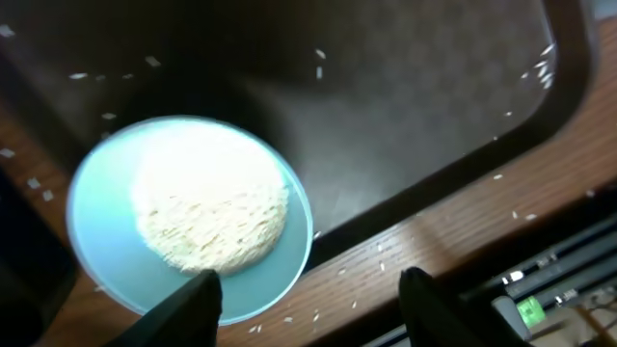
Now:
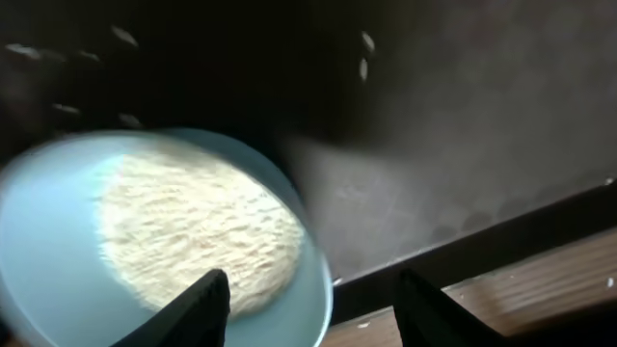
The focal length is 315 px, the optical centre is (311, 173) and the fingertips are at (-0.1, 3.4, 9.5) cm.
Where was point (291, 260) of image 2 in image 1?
[281, 217]
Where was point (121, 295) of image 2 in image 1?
[154, 258]
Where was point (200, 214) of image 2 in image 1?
[209, 186]
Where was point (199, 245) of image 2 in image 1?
[210, 211]
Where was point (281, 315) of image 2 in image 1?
[274, 262]
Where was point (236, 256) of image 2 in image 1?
[239, 218]
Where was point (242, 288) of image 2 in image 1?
[245, 242]
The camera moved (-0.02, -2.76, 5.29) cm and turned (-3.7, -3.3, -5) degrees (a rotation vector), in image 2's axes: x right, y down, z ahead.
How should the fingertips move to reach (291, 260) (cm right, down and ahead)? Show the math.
Match in image 1: (281, 217)
Lens distortion: small
Without the rotation = (281, 217) rotated by (3.7, 3.3, 5) degrees = (297, 194)
Parallax in y = 194 - 260 = -66 px
Pixels from centre = 194 - 173 = 21 px
Depth = (focal length × move down - pixels from centre × move ahead) / parallax = (315 × (-2.76) - 21 × 5.29) / (-66) = (-869.4 - 111.09) / (-66) = -980.49 / (-66) = 14.9 cm
Right of the camera = (x - centre x) × depth / focal length = (291 - 311) × 14.9 / 315 = -0.9 cm
Down from the camera = (y - centre y) × depth / focal length = (260 - 173) × 14.9 / 315 = 4.1 cm
From the fingertips = (right, down, depth) - fingertips = (-0.9, 4.1, 14.9) - (-0.1, 3.4, 9.5) = (-0.8, 0.7, 5.4) cm
Would the fingertips close on that exact spot? no
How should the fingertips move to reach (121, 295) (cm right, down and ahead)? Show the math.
Match in image 1: (154, 258)
Lens distortion: small
Without the rotation = (154, 258) rotated by (3.7, 3.3, 5) degrees = (172, 222)
Parallax in y = 222 - 295 = -73 px
Pixels from centre = 222 - 173 = 49 px
Depth = (focal length × move down - pixels from centre × move ahead) / parallax = (315 × (-2.76) - 49 × 5.29) / (-73) = (-869.4 - 259.21) / (-73) = -1128.61 / (-73) = 15.5 cm
Right of the camera = (x - centre x) × depth / focal length = (121 - 311) × 15.5 / 315 = -9.3 cm
Down from the camera = (y - centre y) × depth / focal length = (295 - 173) × 15.5 / 315 = 6.0 cm
From the fingertips = (right, down, depth) - fingertips = (-9.3, 6.0, 15.5) - (-0.1, 3.4, 9.5) = (-9.2, 2.6, 6.0) cm
Would the fingertips close on that exact spot? no
